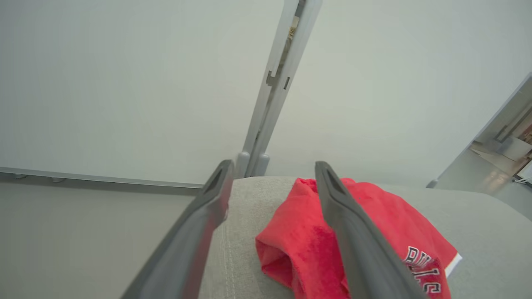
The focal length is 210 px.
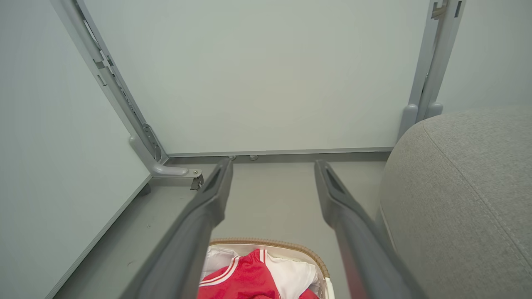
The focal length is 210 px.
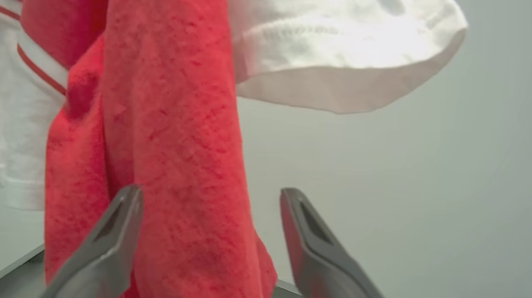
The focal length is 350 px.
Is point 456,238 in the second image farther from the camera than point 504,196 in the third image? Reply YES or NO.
NO

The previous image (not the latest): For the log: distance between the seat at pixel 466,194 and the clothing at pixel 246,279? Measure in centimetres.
Approx. 36.3 centimetres

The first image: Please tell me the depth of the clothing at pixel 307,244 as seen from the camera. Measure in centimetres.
Approx. 15.9 centimetres

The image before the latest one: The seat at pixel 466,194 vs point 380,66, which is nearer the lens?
The seat at pixel 466,194

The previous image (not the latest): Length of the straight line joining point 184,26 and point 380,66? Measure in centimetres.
Approx. 53.3 centimetres

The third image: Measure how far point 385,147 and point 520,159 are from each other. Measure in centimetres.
Approx. 16.9 centimetres

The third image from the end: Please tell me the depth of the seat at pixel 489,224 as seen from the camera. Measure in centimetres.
Approx. 44.5 centimetres

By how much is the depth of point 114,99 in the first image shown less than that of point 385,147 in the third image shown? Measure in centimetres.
10.8 centimetres

